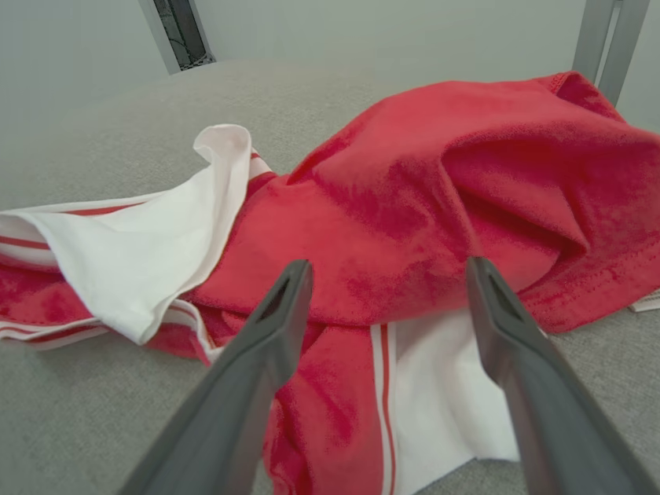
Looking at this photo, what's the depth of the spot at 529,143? 12.8 centimetres
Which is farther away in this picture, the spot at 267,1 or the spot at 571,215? The spot at 267,1
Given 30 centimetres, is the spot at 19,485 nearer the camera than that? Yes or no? Yes
